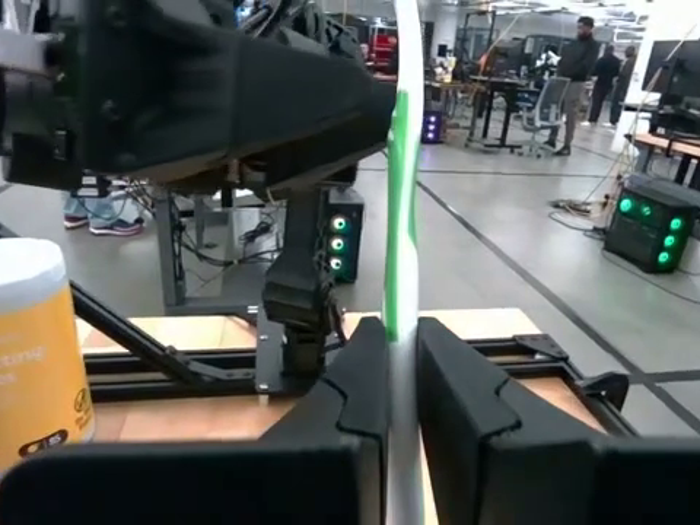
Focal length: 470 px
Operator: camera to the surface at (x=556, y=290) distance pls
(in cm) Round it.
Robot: 285cm
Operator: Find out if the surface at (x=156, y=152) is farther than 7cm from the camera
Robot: yes
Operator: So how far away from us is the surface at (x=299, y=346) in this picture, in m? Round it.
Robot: 0.59m
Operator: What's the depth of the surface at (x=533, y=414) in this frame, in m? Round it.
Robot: 0.06m
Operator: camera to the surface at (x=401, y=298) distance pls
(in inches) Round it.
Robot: 4in
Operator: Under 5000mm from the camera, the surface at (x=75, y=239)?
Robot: yes
